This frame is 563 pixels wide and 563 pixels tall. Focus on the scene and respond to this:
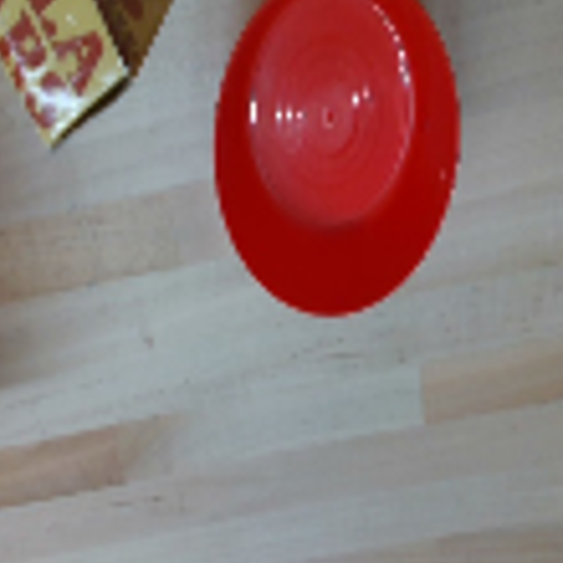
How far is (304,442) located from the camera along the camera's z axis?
0.40m

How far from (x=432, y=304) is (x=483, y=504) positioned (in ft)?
0.39

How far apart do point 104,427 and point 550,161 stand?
286 mm

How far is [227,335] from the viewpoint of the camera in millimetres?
377

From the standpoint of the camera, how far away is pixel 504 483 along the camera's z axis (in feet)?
1.35

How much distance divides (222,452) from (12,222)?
162 millimetres

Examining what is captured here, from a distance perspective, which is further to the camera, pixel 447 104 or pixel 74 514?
pixel 74 514

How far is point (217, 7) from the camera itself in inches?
12.60

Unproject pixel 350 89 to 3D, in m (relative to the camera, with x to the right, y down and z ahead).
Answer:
(0.036, -0.075, 0.332)

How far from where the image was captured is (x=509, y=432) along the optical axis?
0.40 meters

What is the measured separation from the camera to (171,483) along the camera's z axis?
1.352 feet

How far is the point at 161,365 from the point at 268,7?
0.562 ft

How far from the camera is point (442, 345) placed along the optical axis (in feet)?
1.24

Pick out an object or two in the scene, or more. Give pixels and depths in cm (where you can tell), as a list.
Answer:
- box [58,33]
- red bowl [340,140]: 33.8 cm

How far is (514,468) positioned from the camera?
0.41 meters

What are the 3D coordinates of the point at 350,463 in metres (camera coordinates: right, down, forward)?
(0.045, 0.088, 0.406)

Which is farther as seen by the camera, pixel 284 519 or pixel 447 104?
pixel 284 519
